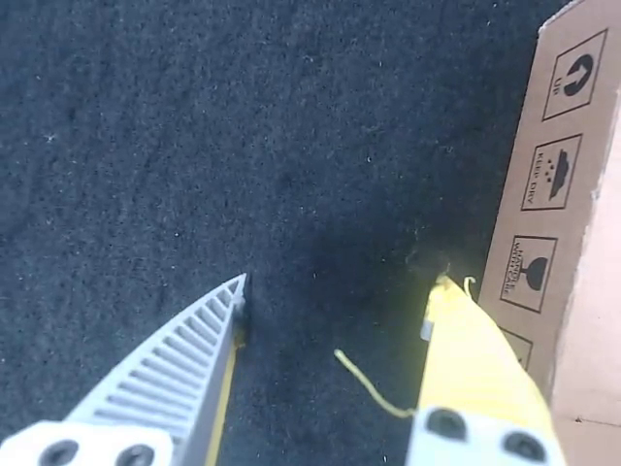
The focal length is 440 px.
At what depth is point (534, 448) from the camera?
75 mm

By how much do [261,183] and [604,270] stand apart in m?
0.137

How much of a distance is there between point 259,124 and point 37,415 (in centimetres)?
13.1

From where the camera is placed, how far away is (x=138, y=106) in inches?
6.24

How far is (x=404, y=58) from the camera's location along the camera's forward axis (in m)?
0.164

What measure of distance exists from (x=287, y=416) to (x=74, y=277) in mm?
92

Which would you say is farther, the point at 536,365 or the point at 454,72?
the point at 454,72

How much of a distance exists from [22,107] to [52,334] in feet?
0.266

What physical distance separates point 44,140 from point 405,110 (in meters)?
0.130

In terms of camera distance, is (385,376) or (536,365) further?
(385,376)

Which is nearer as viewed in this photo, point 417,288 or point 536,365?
point 536,365

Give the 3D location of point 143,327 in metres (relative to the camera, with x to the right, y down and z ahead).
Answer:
(-0.056, 0.036, 0.160)

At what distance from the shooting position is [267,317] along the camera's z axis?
163 millimetres

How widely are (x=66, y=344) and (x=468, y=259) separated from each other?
150mm

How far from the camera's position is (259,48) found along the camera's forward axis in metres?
0.161

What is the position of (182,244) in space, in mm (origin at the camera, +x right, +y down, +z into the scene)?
(-42, 6, 160)

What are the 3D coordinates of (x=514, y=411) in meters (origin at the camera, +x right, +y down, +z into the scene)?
(0.040, 0.035, 0.083)

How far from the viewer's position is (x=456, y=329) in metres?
0.109

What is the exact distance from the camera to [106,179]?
158 mm

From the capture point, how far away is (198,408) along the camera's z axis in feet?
0.283

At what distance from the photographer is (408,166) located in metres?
0.165
